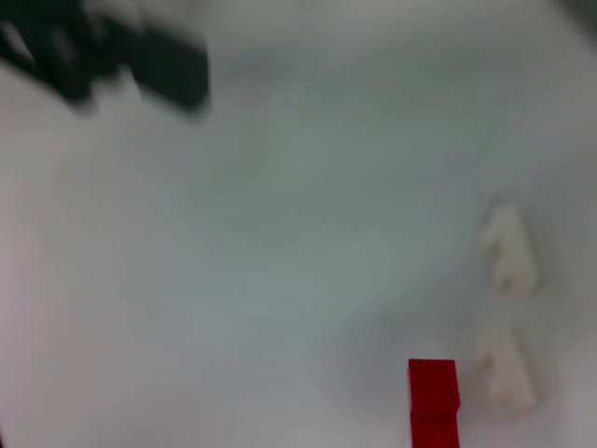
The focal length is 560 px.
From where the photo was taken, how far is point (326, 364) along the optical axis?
24.3 cm

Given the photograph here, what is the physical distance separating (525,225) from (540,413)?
0.08 m

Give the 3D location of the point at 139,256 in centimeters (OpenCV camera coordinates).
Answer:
(-8.1, 1.5, 27.7)

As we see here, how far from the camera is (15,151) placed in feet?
1.02

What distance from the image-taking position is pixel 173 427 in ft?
0.81

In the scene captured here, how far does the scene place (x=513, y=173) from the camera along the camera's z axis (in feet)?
0.83

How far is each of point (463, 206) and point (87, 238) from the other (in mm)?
184

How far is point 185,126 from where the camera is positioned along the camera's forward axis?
0.967ft

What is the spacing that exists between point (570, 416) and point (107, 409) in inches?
7.64

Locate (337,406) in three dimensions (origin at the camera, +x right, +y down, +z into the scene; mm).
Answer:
(14, 75, 237)

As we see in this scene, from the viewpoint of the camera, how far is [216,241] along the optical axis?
27.1cm

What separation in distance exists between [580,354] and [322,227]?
0.12 meters

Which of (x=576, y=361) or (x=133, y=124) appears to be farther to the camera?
(x=133, y=124)

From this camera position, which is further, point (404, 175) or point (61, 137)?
point (61, 137)

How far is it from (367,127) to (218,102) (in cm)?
8.0

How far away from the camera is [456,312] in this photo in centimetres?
23.9

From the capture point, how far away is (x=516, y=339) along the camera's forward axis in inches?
9.09

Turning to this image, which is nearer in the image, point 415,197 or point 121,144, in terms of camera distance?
point 415,197

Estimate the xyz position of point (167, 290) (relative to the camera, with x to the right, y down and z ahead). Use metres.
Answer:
(-0.065, 0.030, 0.268)

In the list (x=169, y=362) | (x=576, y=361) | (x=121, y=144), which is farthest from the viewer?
(x=121, y=144)

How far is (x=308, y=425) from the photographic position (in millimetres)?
237

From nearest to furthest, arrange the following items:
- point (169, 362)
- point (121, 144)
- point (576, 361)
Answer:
point (576, 361), point (169, 362), point (121, 144)

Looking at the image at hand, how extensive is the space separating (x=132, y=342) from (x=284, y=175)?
10.6 centimetres
